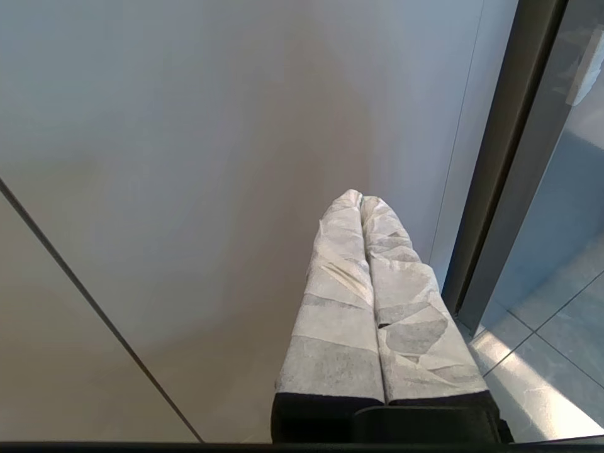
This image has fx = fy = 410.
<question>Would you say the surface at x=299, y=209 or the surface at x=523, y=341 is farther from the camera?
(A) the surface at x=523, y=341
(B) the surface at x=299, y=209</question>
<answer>A</answer>
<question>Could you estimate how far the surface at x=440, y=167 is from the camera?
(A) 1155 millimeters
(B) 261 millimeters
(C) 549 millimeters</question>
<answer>C</answer>
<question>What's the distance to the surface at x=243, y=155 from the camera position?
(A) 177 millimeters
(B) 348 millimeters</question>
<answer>B</answer>
